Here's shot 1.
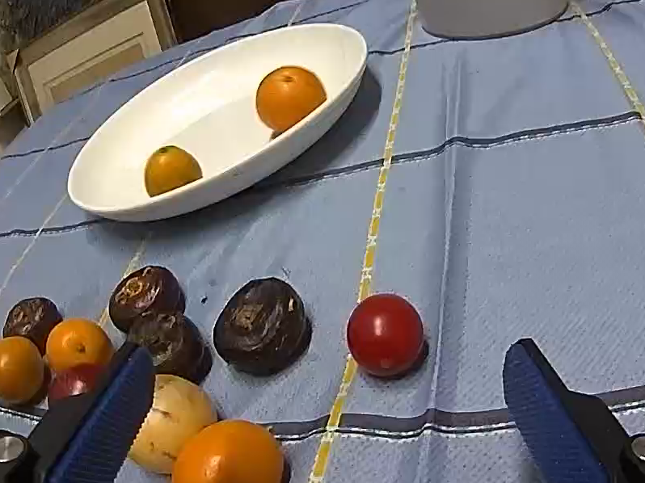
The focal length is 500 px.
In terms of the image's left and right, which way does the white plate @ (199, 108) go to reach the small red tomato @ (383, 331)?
Right

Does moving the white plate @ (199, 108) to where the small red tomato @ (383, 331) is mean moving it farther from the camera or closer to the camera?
Closer

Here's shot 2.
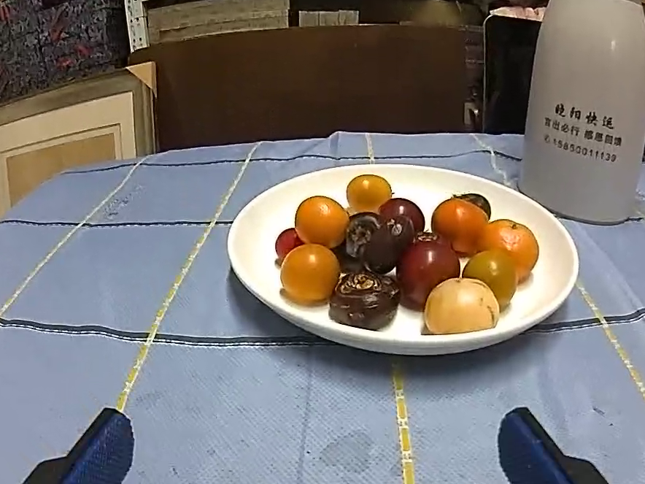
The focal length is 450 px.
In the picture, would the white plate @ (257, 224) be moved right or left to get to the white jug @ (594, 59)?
Right

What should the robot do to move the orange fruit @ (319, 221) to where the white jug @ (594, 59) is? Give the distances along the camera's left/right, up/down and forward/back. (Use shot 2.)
Right 257 mm, up 168 mm, forward 29 mm

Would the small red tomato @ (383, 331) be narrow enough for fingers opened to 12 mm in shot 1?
No

